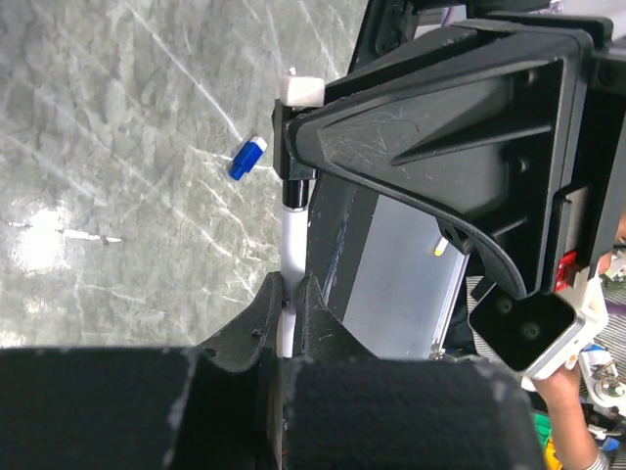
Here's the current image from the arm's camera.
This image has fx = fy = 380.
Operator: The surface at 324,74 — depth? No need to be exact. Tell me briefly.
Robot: The range from the camera to the surface at 324,74 is 37 centimetres.
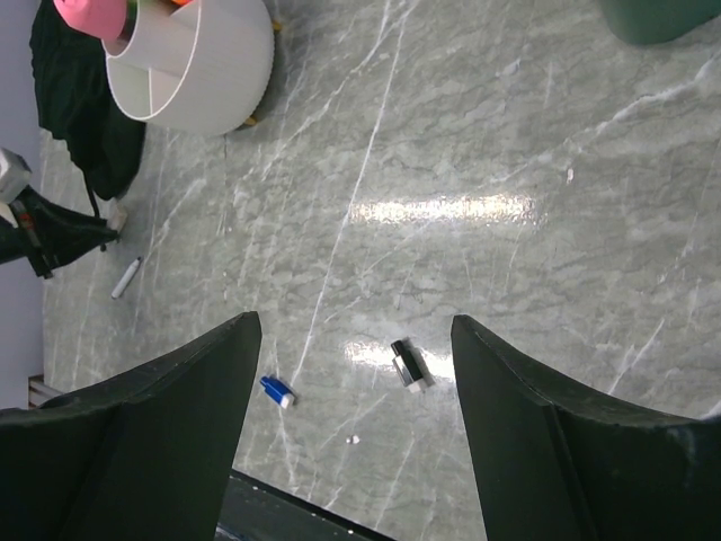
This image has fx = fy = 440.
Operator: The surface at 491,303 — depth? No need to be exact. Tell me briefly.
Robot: The range from the camera to the surface at 491,303 is 30 centimetres.
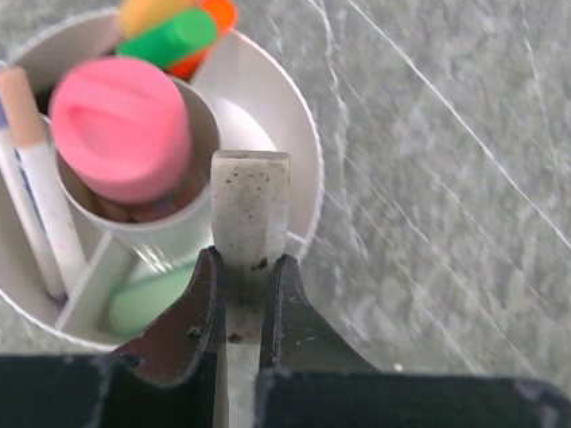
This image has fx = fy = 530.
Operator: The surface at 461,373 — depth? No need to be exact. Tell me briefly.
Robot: The range from the camera to the surface at 461,373 is 31 centimetres.
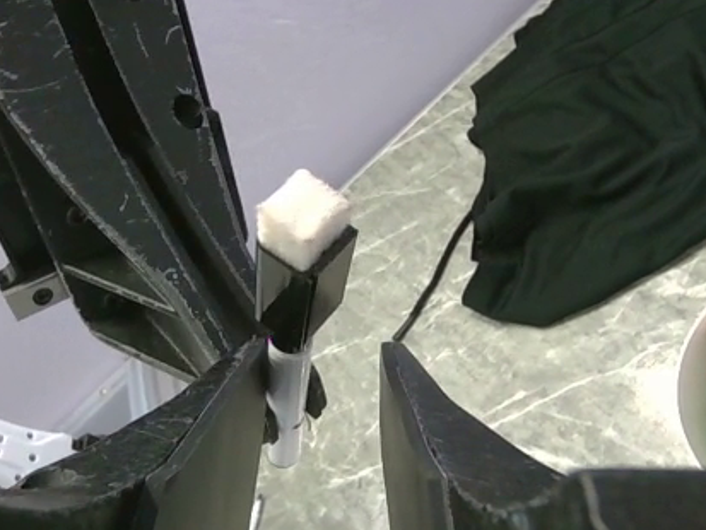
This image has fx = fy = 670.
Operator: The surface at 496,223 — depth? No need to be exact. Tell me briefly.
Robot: The range from the camera to the surface at 496,223 is 54 centimetres.
